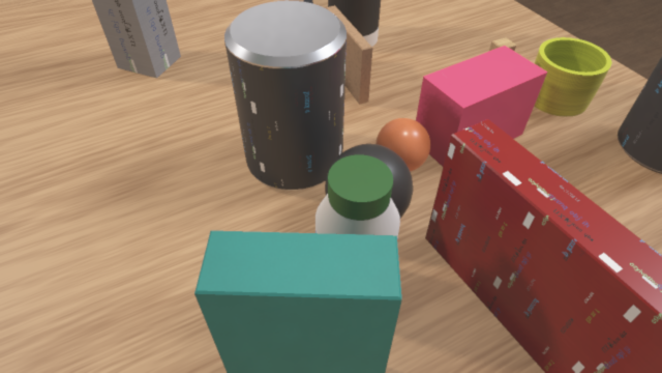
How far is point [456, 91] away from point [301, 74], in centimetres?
11.8

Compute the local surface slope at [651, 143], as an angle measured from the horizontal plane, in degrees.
90

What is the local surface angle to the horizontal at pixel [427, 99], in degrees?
90

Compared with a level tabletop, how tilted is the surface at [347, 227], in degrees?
66

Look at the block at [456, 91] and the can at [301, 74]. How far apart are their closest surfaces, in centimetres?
5.9

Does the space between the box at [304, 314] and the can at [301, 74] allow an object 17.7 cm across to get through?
no

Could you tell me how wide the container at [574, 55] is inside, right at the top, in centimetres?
4.8

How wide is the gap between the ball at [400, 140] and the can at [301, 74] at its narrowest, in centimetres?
2.4

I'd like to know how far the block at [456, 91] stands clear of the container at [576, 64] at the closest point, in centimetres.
3.5

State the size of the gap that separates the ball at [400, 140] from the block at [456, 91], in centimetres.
0.7

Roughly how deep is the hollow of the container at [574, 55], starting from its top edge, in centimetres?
4.1

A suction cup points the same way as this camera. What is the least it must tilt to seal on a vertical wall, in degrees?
47

